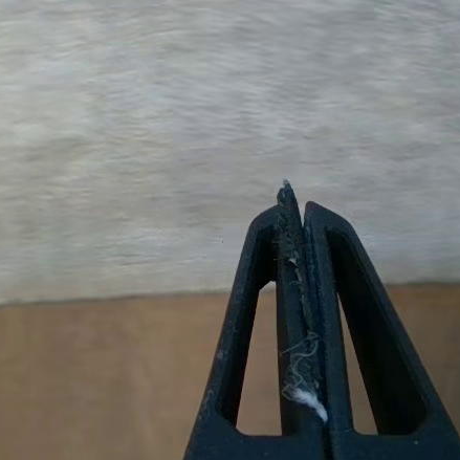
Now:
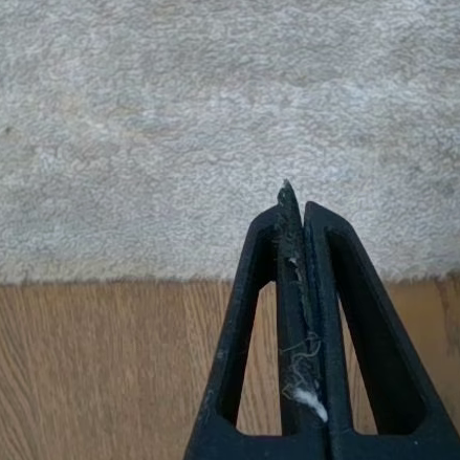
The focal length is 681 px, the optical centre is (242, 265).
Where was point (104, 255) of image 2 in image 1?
[405, 257]
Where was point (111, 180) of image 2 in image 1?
[424, 181]
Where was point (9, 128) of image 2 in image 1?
[325, 129]
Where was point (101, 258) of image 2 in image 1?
[401, 260]
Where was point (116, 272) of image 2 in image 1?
[415, 274]
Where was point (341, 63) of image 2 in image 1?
out of view
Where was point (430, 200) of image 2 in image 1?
out of view
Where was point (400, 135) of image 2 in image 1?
out of view
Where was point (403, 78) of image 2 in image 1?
out of view
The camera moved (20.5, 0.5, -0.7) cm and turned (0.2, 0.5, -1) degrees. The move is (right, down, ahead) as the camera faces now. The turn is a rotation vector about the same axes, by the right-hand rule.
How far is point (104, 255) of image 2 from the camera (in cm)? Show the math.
Same point in image 1: (405, 257)
Lens distortion: small
With the camera's turn undone = (405, 257) rotated by (-0.2, -0.5, 1) degrees = (399, 262)
Shift in x = 399 - 104 = 295 px
Pixels from centre = 399 - 242 = 157 px
Depth = (focal length × move right - pixels from centre × move ahead) / shift = (681 × 20.5 - 157 × (-0.7)) / 295 = (13960.5 - (-109.9)) / 295 = 14070.4 / 295 = 47.7 cm
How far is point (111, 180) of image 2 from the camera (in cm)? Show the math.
Same point in image 1: (424, 181)
Lens distortion: small
With the camera's turn undone = (424, 181) rotated by (-0.2, -0.5, 1) degrees = (419, 187)
Shift in x = 419 - 111 = 308 px
Pixels from centre = 419 - 242 = 177 px
Depth = (focal length × move right - pixels from centre × move ahead) / shift = (681 × 20.5 - 177 × (-0.7)) / 308 = (13960.5 - (-123.9)) / 308 = 14084.4 / 308 = 45.7 cm
